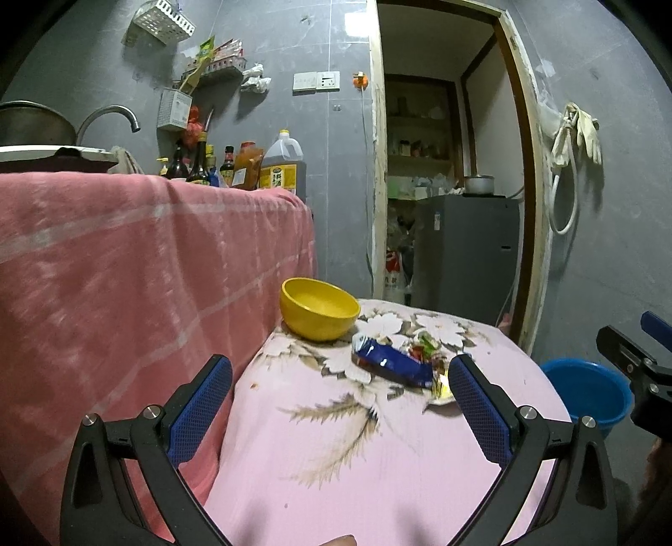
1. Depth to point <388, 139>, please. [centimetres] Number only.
192
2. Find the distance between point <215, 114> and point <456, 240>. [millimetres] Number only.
1240
